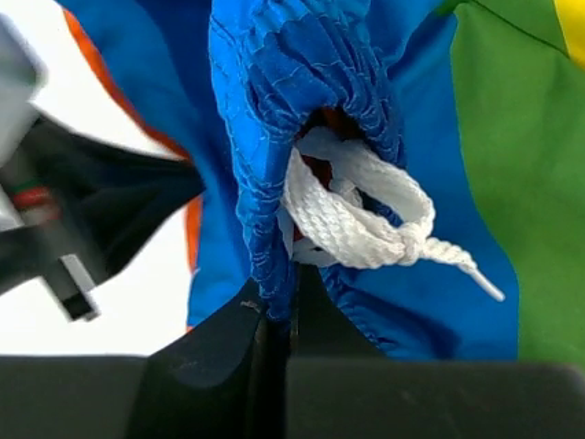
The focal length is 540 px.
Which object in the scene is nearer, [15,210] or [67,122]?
[15,210]

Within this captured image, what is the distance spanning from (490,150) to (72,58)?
0.253 metres

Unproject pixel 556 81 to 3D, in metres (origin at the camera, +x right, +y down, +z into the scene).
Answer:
(0.101, -0.052, 0.198)

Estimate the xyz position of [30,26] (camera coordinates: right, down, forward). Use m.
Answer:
(-0.159, -0.117, 0.325)

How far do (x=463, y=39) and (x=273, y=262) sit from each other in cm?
12.4

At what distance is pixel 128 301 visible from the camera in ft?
1.304

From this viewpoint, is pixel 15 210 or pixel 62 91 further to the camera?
pixel 62 91

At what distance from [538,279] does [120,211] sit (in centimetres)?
19.2

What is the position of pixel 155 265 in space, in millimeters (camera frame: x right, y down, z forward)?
(-92, 31, 371)

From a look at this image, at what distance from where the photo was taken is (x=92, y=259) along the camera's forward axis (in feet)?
0.862

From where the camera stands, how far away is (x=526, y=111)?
0.194 metres

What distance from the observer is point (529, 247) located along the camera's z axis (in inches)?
7.72

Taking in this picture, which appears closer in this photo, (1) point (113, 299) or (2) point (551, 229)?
(2) point (551, 229)

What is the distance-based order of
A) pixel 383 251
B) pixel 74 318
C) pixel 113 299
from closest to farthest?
pixel 383 251 < pixel 74 318 < pixel 113 299

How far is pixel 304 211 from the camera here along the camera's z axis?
11.7 centimetres

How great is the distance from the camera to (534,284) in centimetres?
19.4

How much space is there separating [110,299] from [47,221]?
0.195 metres

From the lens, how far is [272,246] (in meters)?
0.110

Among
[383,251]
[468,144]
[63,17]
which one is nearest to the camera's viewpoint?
[383,251]

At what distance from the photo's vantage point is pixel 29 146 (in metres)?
0.214

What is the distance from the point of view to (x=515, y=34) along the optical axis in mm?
194

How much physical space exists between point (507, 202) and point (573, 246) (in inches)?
1.18

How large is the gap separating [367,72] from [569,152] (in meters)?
0.130
